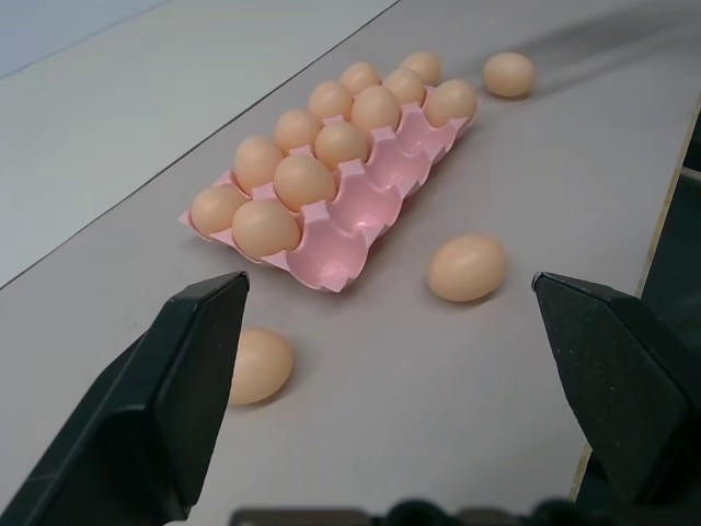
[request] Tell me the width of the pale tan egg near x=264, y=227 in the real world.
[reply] Approx. 3.9 cm
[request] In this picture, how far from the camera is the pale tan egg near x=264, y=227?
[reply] Approx. 26.2 cm
